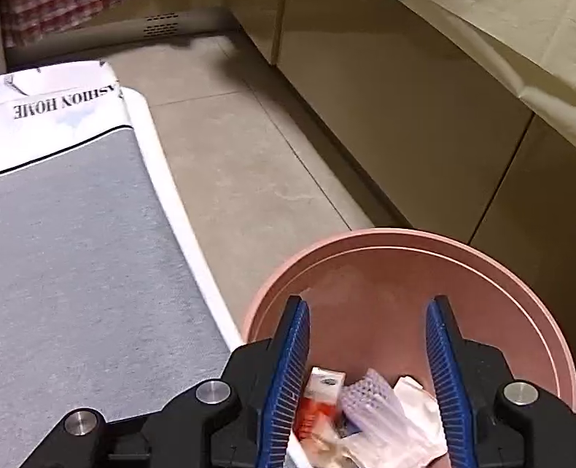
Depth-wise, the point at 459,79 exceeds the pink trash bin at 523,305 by 12.1 centimeters.
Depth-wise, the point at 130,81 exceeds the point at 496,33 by 69.8 centimeters.
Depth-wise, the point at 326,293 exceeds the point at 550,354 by 8.0 centimeters.
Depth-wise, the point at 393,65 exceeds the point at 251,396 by 47.7 centimeters.
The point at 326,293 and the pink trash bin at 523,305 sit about 16.9 centimeters from each other.
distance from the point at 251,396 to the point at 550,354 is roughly 31.3 centimeters
